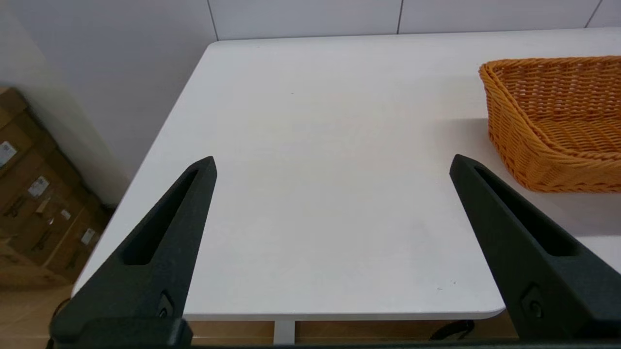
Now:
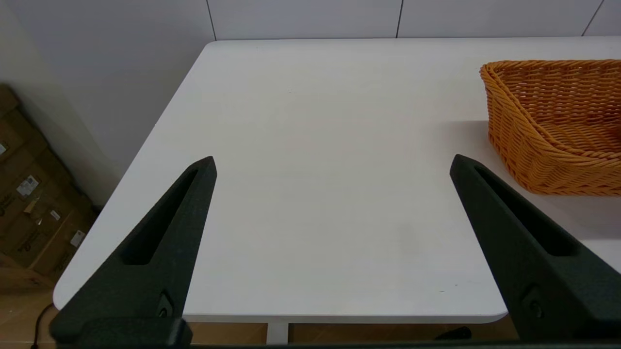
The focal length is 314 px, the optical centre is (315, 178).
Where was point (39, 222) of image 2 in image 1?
[50, 221]
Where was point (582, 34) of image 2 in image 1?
[586, 25]
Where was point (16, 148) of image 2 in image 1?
[26, 150]
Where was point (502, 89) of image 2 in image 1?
[500, 89]
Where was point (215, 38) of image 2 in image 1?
[217, 38]
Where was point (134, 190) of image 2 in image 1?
[144, 194]
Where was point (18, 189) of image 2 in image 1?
[30, 190]
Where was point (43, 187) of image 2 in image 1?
[53, 188]
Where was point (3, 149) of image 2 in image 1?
[13, 151]
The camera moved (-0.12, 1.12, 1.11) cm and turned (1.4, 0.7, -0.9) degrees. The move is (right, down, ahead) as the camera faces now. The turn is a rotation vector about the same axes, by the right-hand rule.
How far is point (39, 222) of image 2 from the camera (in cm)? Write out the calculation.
Same point in image 1: (50, 221)
Lens distortion: small
With the camera's turn undone = (50, 221) rotated by (-1.4, -0.7, 0.9) degrees = (42, 225)
Disparity in x = 42 - 39 = 3 px, too small to triangulate
Depth by eye ≈ 93.7 cm
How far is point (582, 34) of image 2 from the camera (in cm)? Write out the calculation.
Same point in image 1: (586, 25)
Lens distortion: small
With the camera's turn undone = (586, 25) rotated by (-1.4, -0.7, 0.9) degrees = (579, 40)
Disparity in y = 40 - 34 = 6 px, too small to triangulate
Depth by eye ≈ 68.7 cm
